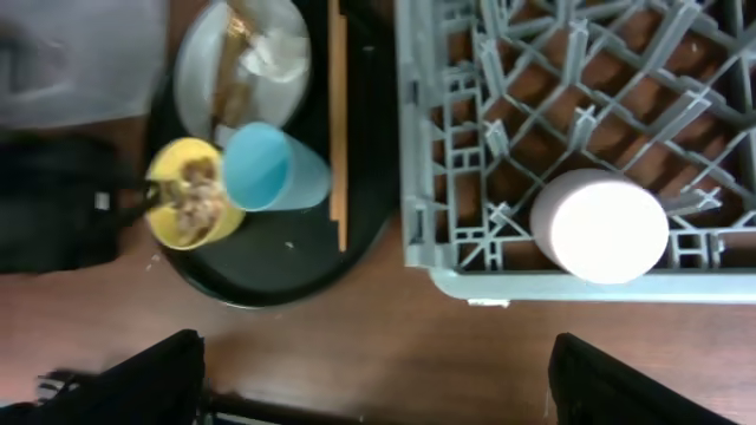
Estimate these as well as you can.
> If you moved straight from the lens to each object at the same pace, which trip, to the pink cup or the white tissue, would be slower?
the white tissue
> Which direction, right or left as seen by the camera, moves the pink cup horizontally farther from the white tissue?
right
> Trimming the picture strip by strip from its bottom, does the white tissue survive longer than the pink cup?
yes
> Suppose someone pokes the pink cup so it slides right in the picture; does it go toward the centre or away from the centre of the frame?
away from the centre
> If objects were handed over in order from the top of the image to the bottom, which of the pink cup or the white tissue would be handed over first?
the white tissue
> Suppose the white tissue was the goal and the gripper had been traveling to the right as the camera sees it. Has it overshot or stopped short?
overshot
